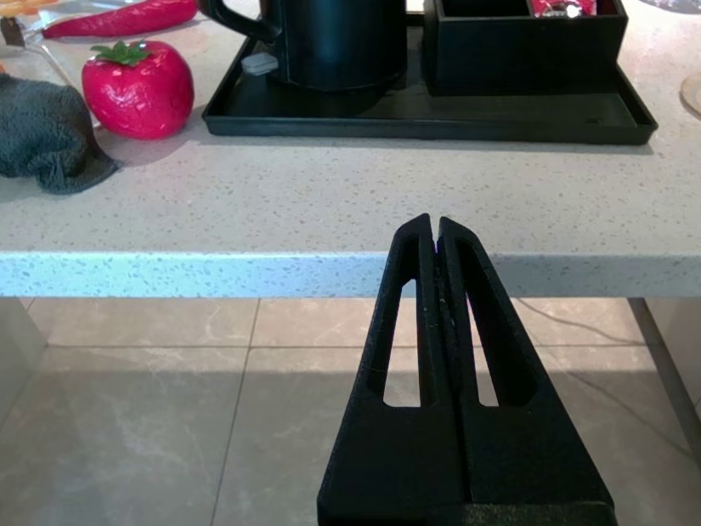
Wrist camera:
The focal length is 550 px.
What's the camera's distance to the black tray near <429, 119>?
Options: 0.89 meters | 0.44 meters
0.44 meters
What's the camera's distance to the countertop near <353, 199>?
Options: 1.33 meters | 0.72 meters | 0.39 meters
0.39 meters
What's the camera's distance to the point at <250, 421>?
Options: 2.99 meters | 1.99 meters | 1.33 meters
1.33 meters
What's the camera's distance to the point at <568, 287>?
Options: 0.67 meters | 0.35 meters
0.35 meters
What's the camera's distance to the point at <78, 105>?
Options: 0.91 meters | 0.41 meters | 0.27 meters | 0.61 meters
0.41 meters
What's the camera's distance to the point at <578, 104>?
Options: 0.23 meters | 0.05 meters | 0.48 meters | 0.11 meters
0.48 meters
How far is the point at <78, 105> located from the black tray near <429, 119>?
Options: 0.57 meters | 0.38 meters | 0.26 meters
0.26 meters
